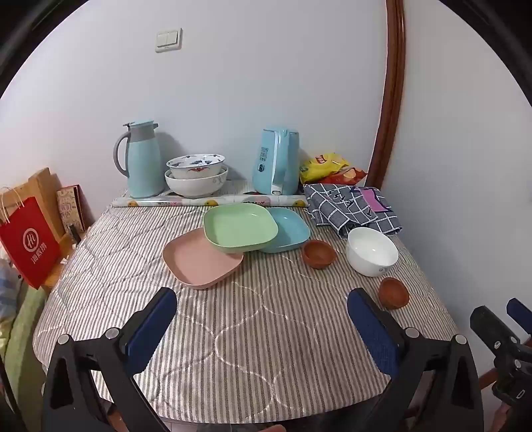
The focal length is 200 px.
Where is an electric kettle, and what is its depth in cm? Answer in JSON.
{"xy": [276, 170], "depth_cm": 51.3}
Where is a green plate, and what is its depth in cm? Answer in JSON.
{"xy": [242, 227], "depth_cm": 43.5}
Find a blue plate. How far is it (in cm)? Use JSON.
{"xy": [294, 231], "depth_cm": 47.8}
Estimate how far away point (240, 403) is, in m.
0.19
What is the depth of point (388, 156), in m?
0.66
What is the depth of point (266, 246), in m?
0.38
